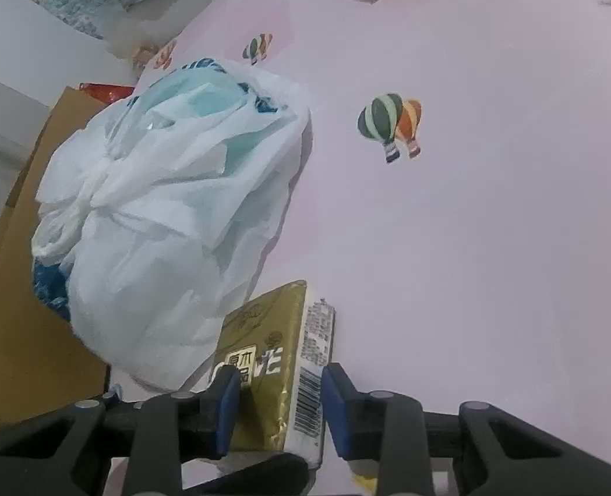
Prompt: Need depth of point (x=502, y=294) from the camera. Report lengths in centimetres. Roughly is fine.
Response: Approximately 15 centimetres

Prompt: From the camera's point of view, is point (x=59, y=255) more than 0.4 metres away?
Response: No

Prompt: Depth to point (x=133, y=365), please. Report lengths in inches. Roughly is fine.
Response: Approximately 10 inches

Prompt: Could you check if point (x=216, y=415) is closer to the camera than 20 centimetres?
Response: Yes

